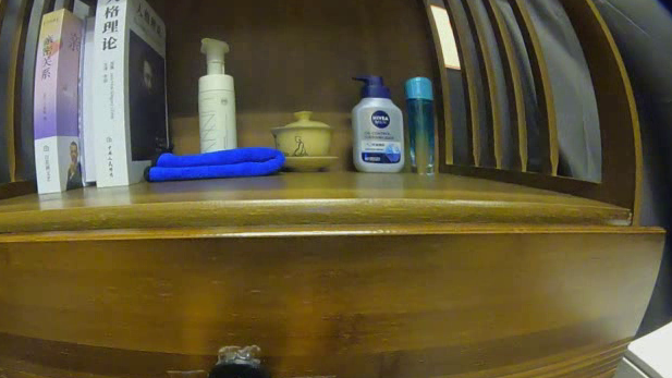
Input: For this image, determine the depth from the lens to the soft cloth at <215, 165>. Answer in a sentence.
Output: The soft cloth at <215, 165> lies at roughly 13.3 inches from the camera.
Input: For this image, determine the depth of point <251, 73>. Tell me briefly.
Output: Point <251, 73> lies at roughly 19.2 inches from the camera.
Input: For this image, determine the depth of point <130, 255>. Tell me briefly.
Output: Point <130, 255> lies at roughly 5.0 inches from the camera.
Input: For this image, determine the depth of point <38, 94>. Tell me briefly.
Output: Point <38, 94> lies at roughly 10.0 inches from the camera.
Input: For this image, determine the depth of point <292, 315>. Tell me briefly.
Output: Point <292, 315> lies at roughly 5.4 inches from the camera.
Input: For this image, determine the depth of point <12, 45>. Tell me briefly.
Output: Point <12, 45> lies at roughly 9.8 inches from the camera.
